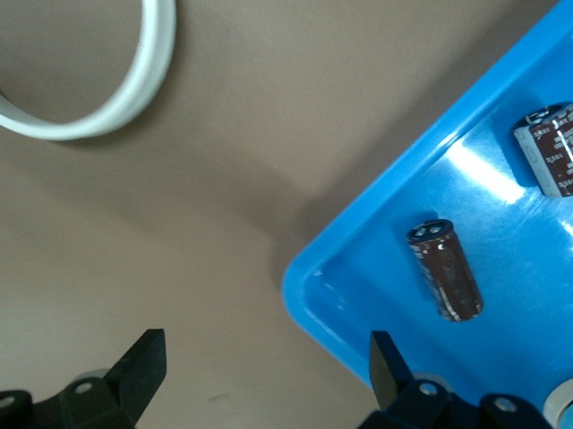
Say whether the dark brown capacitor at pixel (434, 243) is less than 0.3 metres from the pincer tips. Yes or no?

Yes

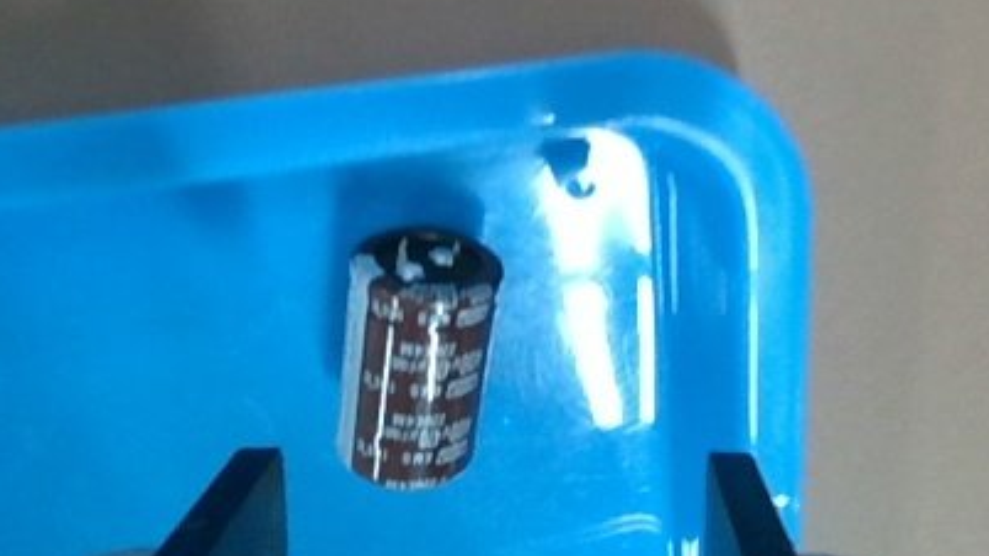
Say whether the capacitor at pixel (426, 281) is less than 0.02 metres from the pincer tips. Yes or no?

No

